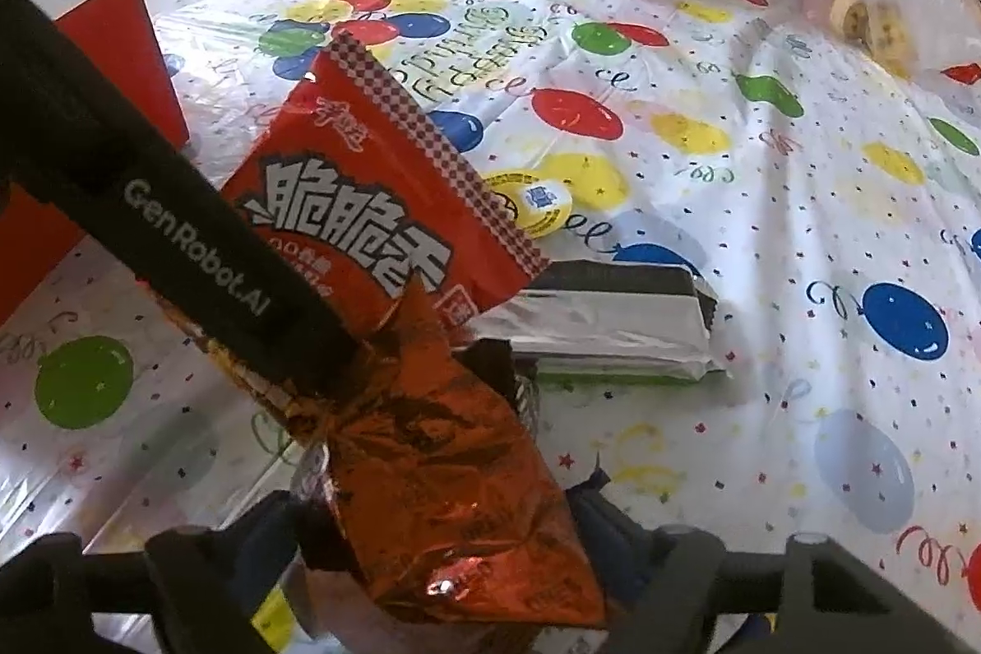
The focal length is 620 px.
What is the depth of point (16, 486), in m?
0.20
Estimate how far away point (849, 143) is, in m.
0.30
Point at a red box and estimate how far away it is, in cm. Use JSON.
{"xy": [113, 39], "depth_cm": 23.8}
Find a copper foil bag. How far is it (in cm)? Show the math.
Position in the image: (459, 498)
Edges: (339, 530), (532, 441)
Size in the image = √((532 − 339)² + (530 − 441)²) = 213 px
Real size ≈ 4.4 cm
Depth = focal length × real size ÷ size in the image = 620 × 4.4 ÷ 213 = 12.8 cm
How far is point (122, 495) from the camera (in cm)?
19.7
